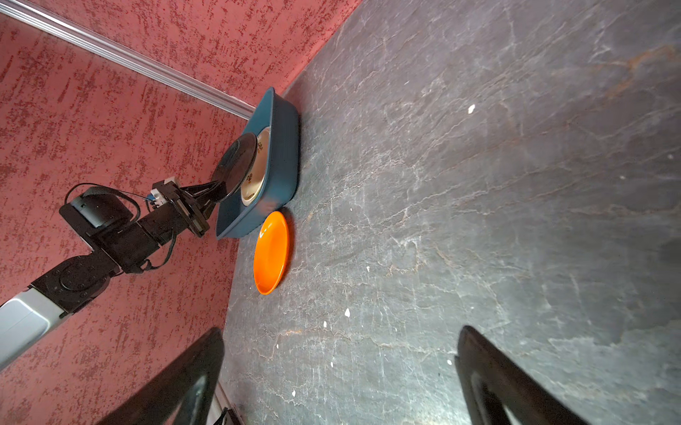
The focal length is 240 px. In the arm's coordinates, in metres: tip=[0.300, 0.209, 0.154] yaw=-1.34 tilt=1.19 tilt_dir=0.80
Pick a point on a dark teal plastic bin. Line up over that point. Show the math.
Dark teal plastic bin: pixel (239, 219)
Where the gripper would land: (491, 332)
Error right in the image ≈ -0.387 m
Error up in the image ≈ 0.188 m
Image right, in the arm's axes = (cos(yaw), sin(yaw)) = (cos(-1.34), sin(-1.34)) = (0.229, -0.973)
Image up, in the arm's axes = (-sin(yaw), cos(yaw)) = (0.973, 0.229)
Move = error right * image right + error up * image up = -0.387 * (0.229, -0.973) + 0.188 * (0.973, 0.229) = (0.094, 0.420) m
New position = tip + move = (0.300, 0.209) + (0.094, 0.420) = (0.394, 0.629) m
Length of the move = sqrt(0.094^2 + 0.420^2) = 0.430 m
Already lined up (within 0.02 m)? 0.430 >= 0.02, so no
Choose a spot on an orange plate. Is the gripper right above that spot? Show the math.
Orange plate: pixel (270, 259)
Where the gripper would land: (491, 332)
Error right in the image ≈ -0.374 m
Error up in the image ≈ 0.118 m
Image right, in the arm's axes = (cos(yaw), sin(yaw)) = (cos(-1.34), sin(-1.34)) = (0.229, -0.973)
Image up, in the arm's axes = (-sin(yaw), cos(yaw)) = (0.973, 0.229)
Move = error right * image right + error up * image up = -0.374 * (0.229, -0.973) + 0.118 * (0.973, 0.229) = (0.029, 0.391) m
New position = tip + move = (0.300, 0.209) + (0.029, 0.391) = (0.329, 0.600) m
Length of the move = sqrt(0.029^2 + 0.391^2) = 0.392 m
Lined up (within 0.02 m)? 0.392 >= 0.02, so no
